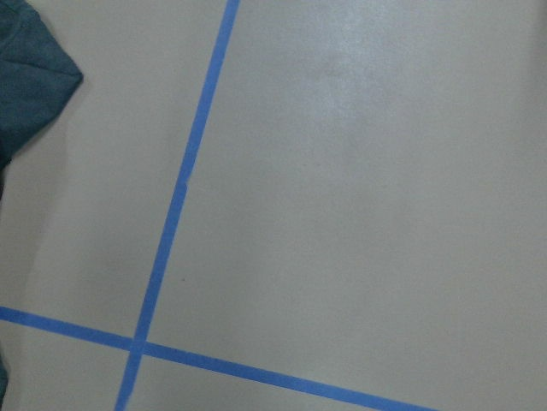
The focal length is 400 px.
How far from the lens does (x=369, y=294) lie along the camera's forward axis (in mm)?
310

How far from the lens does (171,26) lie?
320 mm

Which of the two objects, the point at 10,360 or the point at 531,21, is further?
the point at 531,21

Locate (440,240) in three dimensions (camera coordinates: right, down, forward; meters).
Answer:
(0.132, 0.029, 0.314)

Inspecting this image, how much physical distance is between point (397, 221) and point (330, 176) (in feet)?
0.210

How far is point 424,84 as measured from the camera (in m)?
0.322

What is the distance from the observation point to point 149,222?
30.9 cm

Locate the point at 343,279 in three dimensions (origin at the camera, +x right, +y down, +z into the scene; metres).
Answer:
(0.054, 0.059, 0.310)

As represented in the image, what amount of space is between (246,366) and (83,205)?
0.178 meters

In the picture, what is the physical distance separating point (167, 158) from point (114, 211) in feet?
0.190

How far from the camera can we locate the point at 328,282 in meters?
0.309

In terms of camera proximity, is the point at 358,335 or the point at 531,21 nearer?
the point at 358,335

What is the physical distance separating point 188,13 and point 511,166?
29.0 centimetres

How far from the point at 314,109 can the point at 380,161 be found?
68 mm

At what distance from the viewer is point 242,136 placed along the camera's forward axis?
316 millimetres

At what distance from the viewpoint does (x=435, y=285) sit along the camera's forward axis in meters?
0.311

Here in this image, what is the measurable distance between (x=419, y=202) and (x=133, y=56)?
257 mm

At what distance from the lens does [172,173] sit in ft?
1.024

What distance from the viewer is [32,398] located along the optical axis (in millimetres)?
297

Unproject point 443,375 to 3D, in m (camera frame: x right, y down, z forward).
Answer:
(0.131, 0.133, 0.307)

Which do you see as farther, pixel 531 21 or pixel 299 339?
pixel 531 21
